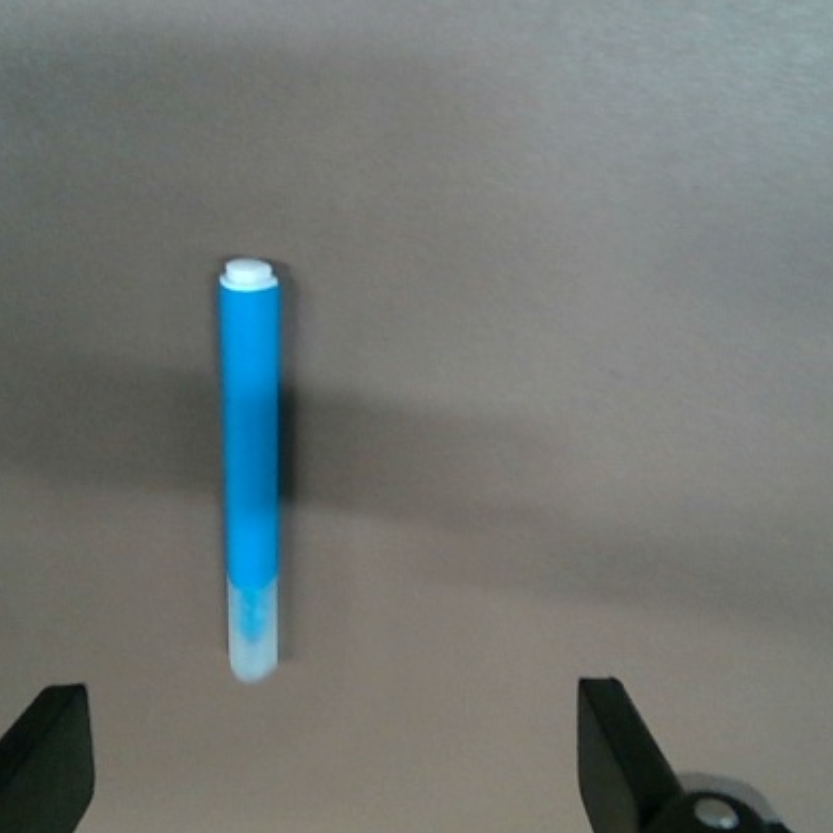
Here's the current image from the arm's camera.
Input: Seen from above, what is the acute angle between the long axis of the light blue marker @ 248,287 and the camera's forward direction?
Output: approximately 1 degree
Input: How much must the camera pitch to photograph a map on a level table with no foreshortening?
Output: approximately 23 degrees
